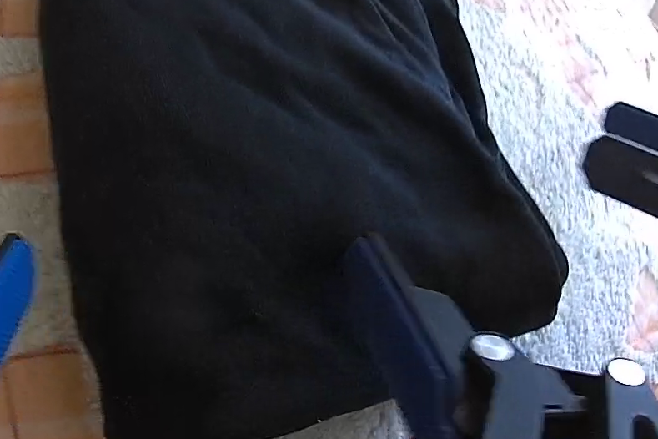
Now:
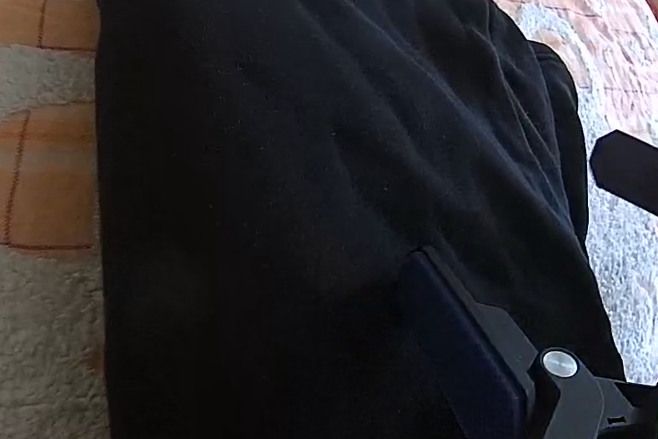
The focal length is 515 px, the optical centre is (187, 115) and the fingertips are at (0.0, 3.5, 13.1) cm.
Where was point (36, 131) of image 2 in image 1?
[3, 95]
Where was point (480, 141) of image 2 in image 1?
[339, 36]
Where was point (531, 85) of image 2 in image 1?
out of view
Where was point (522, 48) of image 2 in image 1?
out of view
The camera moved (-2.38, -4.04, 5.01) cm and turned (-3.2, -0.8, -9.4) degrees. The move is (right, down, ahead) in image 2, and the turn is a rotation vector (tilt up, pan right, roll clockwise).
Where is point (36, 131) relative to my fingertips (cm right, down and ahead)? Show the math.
In image 1: (3, 95)
Lens distortion: small
With the camera's turn undone = (3, 95) rotated by (3.2, 0.8, 9.4) degrees = (18, 37)
Disparity in y = 37 - 131 = -94 px
Pixels from centre = 37 - 115 = -78 px
Depth = (focal length × move down - pixels from centre × move ahead) / disparity = (515 × (-4.04) - (-78) × 5.01) / (-94) = (-2080.6 - (-390.78)) / (-94) = -1689.82 / (-94) = 18.0 cm
Right of the camera = (x - centre x) × depth / focal length = (36 - 187) × 18.0 / 515 = -5.3 cm
Down from the camera = (y - centre y) × depth / focal length = (131 - 115) × 18.0 / 515 = 0.6 cm
Offset = (right, down, depth) - fingertips = (-5.3, 0.6, 18.0) - (0.0, 3.5, 13.1) = (-5.3, -2.9, 4.9) cm
Between the fingers? no
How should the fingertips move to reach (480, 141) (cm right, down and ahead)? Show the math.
In image 1: (339, 36)
Lens distortion: too large to triangulate
Estimated depth ≈ 13.4 cm
Right of the camera ≈ 8.6 cm
Down from the camera ≈ 0.8 cm
Offset = (right, down, depth) - fingertips = (8.6, 0.8, 13.4) - (0.0, 3.5, 13.1) = (8.6, -2.7, 0.3) cm
Between the fingers? no
